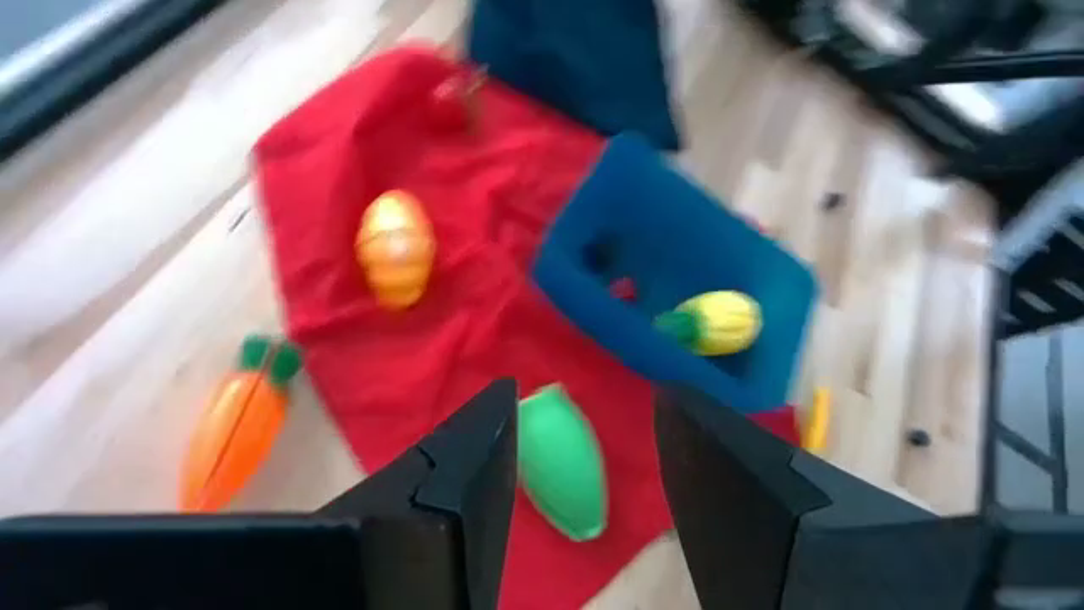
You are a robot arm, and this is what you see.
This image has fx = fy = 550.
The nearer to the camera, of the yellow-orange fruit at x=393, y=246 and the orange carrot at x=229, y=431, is the orange carrot.
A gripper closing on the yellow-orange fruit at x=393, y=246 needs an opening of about 4.8 centimeters.
